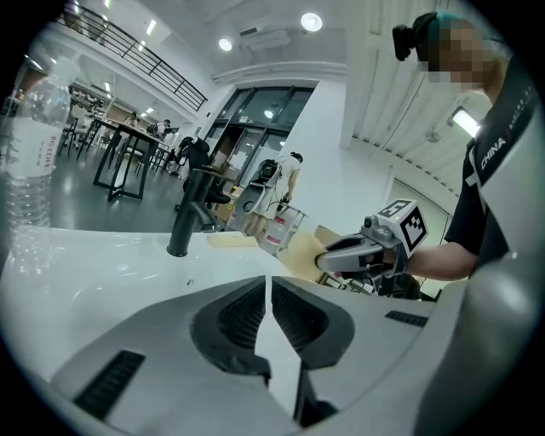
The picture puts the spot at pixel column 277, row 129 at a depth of 10.2 ft.
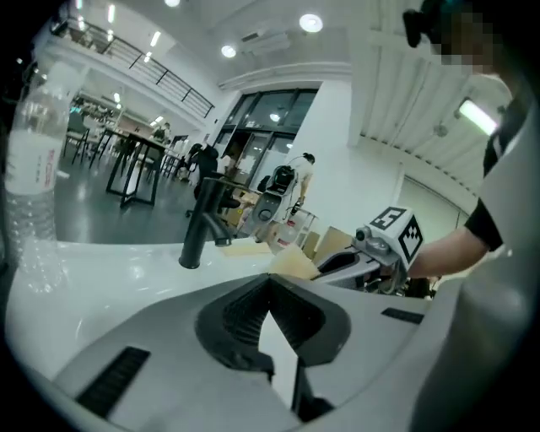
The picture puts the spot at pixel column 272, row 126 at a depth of 11.0 ft.
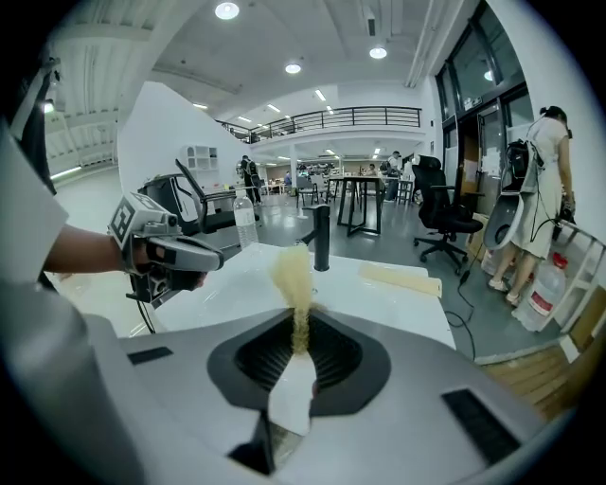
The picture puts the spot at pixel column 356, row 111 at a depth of 13.3 ft.
